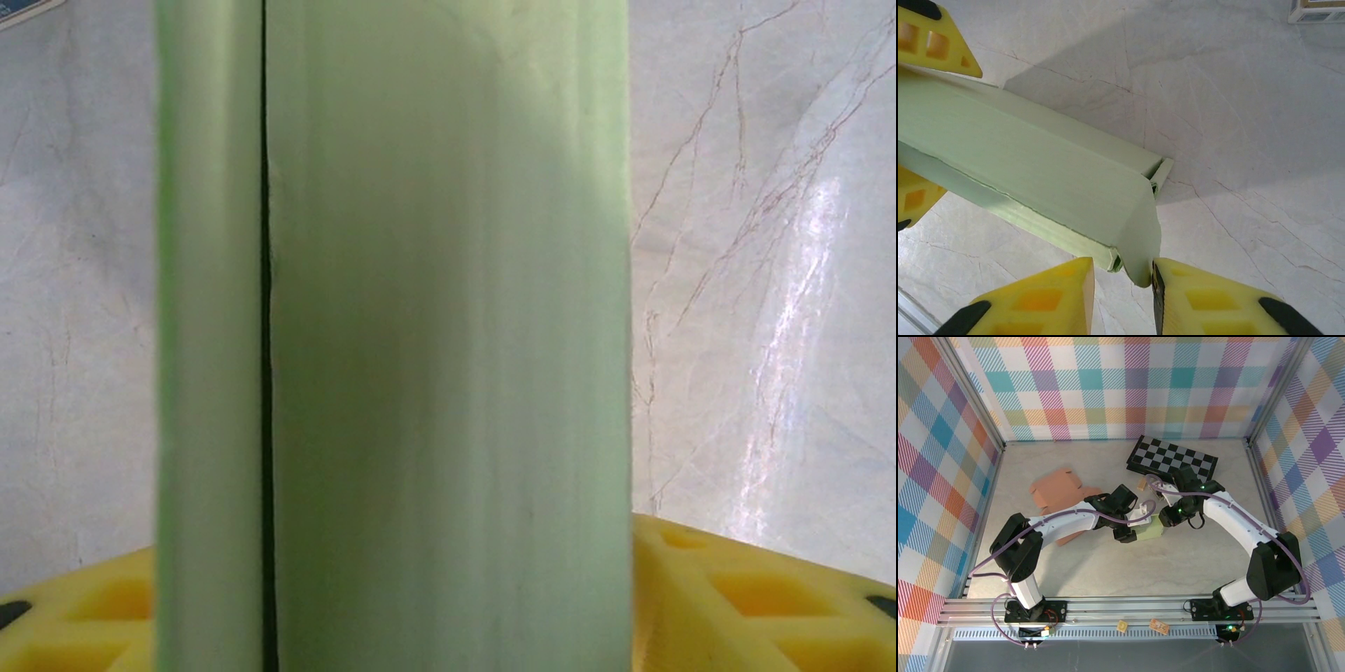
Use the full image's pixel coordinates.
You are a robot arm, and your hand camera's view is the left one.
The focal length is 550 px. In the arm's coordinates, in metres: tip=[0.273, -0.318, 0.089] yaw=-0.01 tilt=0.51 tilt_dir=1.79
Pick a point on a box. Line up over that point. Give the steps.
Box: at (420, 335)
Spot straight below the gripper: (444, 545)
Gap right in the image ≈ 0.003 m
Gap up in the image ≈ 0.034 m
Image right, in the arm's axes = (cos(yaw), sin(yaw)) = (cos(-0.01), sin(-0.01)) = (1.000, -0.010)
Image up, in the arm's axes = (-sin(yaw), cos(yaw)) = (0.010, 1.000)
Move = gap right × image right + gap up × image up = 0.003 × (1.000, -0.010) + 0.034 × (0.010, 1.000) = (0.003, 0.034) m
Target = tip + move = (0.273, -0.318) + (0.003, 0.034) = (0.276, -0.284) m
Distance to move = √(0.003² + 0.034²) = 0.034 m
Lined up before the move (within 0.02 m)? 0.034 ≥ 0.02, so no
